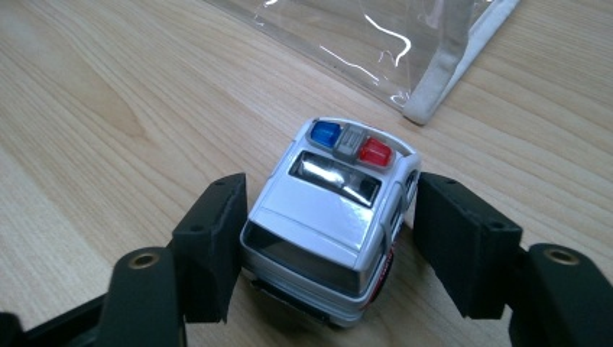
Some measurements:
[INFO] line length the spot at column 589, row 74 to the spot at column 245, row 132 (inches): 7
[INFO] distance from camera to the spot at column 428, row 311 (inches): 4
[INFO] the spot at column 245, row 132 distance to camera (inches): 5
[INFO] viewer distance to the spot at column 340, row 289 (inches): 3
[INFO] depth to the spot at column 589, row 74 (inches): 6
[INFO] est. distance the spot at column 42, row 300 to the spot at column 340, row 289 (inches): 4
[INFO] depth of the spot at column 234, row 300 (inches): 4
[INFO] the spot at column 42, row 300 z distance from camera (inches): 4
